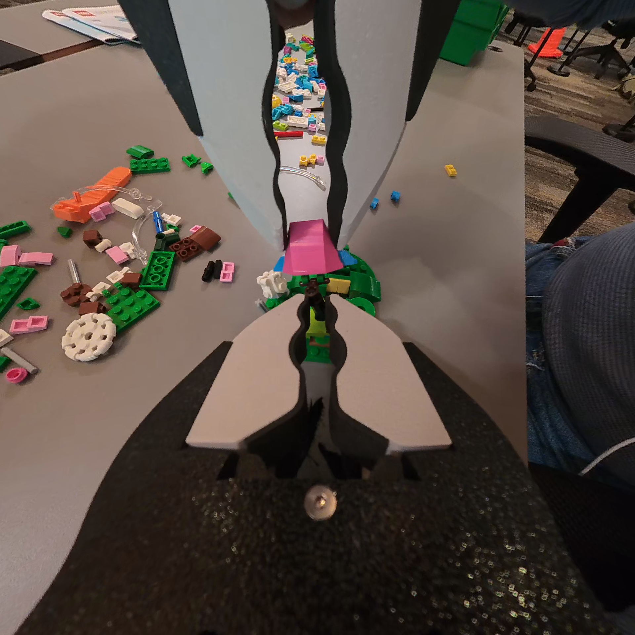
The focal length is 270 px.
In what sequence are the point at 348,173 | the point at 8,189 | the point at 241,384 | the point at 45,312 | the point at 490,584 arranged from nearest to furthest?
1. the point at 490,584
2. the point at 241,384
3. the point at 348,173
4. the point at 45,312
5. the point at 8,189

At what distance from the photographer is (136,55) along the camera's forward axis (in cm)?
36.0

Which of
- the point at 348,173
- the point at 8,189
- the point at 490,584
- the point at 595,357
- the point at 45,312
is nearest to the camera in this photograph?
the point at 490,584

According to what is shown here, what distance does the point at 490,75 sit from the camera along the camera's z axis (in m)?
0.493

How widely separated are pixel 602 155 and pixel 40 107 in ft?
2.376

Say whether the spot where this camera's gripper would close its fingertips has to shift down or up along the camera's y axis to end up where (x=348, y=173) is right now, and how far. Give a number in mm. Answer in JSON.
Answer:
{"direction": "up", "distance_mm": 46}

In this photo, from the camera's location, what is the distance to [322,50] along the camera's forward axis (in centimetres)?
8.3

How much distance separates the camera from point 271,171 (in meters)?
0.099

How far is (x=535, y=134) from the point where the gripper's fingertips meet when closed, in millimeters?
516

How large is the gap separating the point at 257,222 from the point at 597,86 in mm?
4776

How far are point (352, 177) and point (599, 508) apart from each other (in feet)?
0.811

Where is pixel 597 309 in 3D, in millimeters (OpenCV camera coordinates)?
(254, -7, 242)

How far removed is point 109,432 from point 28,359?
0.220 feet

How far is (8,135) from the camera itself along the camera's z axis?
24.4 cm

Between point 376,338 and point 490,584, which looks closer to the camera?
point 490,584

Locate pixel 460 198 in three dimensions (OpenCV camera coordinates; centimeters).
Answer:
(15.1, -12.6, 28.1)

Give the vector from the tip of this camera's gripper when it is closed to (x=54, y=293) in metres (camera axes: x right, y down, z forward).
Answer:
(-0.169, -0.006, 0.027)

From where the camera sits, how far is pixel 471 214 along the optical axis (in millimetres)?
269

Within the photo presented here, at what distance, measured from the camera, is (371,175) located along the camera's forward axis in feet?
0.343

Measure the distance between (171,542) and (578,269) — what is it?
386 mm

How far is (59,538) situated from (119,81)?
0.448 metres

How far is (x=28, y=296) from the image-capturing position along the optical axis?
0.549 ft

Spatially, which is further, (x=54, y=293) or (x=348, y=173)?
(x=54, y=293)

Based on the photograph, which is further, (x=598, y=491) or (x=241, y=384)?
(x=598, y=491)

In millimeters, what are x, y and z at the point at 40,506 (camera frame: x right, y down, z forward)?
(-123, 84, 118)

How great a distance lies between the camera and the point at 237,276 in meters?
0.195

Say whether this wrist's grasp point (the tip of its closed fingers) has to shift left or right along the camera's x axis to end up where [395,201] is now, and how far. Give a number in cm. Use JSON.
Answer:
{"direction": "right", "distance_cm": 7.6}
